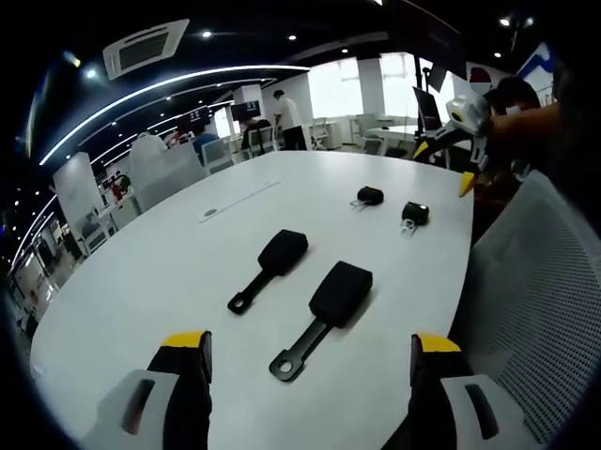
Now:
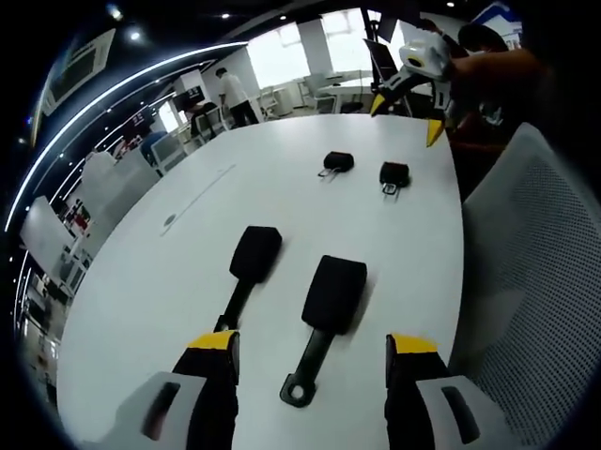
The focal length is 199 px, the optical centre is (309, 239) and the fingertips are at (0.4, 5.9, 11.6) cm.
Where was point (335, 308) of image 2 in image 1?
[338, 304]
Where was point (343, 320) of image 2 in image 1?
[343, 315]
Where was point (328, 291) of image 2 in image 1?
[336, 287]
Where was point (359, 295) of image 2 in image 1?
[362, 298]
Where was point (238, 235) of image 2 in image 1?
[272, 234]
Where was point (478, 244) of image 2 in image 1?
[478, 280]
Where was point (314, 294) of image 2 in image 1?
[323, 289]
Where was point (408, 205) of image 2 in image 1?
[422, 240]
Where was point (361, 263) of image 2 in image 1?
[368, 272]
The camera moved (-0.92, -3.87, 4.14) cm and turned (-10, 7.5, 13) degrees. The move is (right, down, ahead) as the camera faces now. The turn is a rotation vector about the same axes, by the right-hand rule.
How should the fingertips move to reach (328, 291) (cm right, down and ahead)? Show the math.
Same point in image 1: (336, 287)
Lens distortion: small
With the camera's turn undone = (336, 287) rotated by (10, -7.5, -13) degrees = (315, 247)
Parallax in y = 247 - 291 = -44 px
Pixels from centre = 247 - 239 = 8 px
Depth = (focal length · move down - pixels from centre · move ahead) / parallax = (199 · (-3.87) - 8 · 4.14) / (-44) = (-770.13 - 33.12) / (-44) = -803.25 / (-44) = 18.3 cm
Right of the camera = (x - centre x) · depth / focal length = (328 - 309) · 18.3 / 199 = 1.7 cm
Down from the camera = (y - centre y) · depth / focal length = (291 - 239) · 18.3 / 199 = 4.8 cm
From the fingertips = (right, down, depth) - fingertips = (1.7, 4.8, 18.3) - (0.4, 5.9, 11.6) = (1.3, -1.1, 6.7) cm
Between the fingers? no
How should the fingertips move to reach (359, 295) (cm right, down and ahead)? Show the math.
Same point in image 1: (362, 298)
Lens distortion: small
With the camera's turn undone = (362, 298) rotated by (10, -7.5, -13) degrees = (341, 251)
Parallax in y = 251 - 295 = -44 px
Pixels from centre = 251 - 239 = 12 px
Depth = (focal length · move down - pixels from centre · move ahead) / parallax = (199 · (-3.87) - 12 · 4.14) / (-44) = (-770.13 - 49.68) / (-44) = -819.81 / (-44) = 18.6 cm
Right of the camera ≈ 4.9 cm
Down from the camera ≈ 5.5 cm
From the fingertips = (right, down, depth) - fingertips = (4.9, 5.5, 18.6) - (0.4, 5.9, 11.6) = (4.5, -0.4, 7.0) cm
Between the fingers? no
